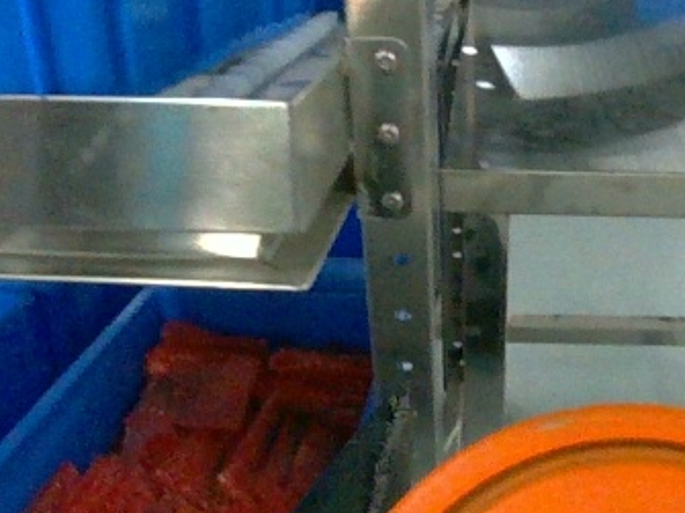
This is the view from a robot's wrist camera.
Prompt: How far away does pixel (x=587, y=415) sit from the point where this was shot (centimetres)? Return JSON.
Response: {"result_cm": 6.7}

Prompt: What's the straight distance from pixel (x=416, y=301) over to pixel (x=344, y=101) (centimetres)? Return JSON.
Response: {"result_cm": 17.2}

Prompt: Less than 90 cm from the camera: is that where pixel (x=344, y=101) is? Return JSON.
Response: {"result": true}

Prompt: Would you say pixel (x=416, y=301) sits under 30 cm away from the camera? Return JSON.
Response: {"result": false}

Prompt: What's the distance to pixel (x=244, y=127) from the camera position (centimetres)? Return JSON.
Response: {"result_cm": 39.9}

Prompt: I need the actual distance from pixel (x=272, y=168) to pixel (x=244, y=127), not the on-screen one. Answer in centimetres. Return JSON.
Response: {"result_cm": 2.4}

